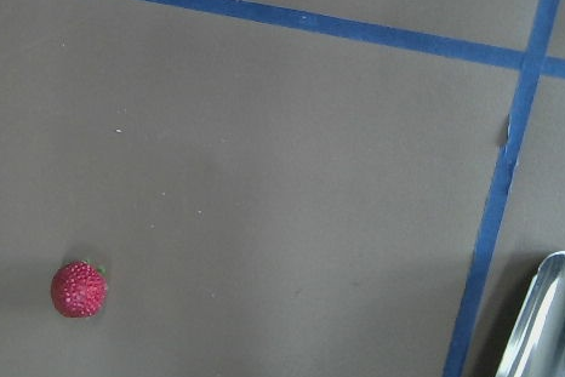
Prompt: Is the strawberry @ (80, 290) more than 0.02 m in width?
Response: yes

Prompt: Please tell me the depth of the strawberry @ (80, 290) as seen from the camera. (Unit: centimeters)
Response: roughly 31.1 cm

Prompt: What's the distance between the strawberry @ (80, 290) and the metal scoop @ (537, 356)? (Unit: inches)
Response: roughly 9.7 in

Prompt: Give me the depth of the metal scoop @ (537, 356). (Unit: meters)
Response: roughly 0.292 m

